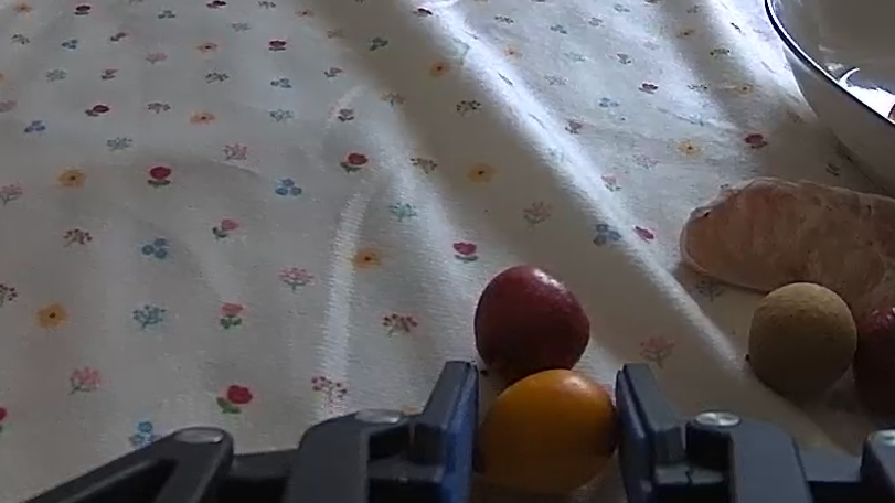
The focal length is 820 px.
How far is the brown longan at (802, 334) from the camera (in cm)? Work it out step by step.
True size ≈ 2.7 cm
Edges: (790, 399), (813, 283)
Apparent size = √((813 − 790)² + (399 − 283)²) = 118 px
Distance = focal length × true size ÷ apparent size = 820 × 2.7 ÷ 118 = 18.8 cm
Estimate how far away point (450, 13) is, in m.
0.318
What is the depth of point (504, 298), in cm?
17.3
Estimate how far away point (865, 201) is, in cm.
22.1
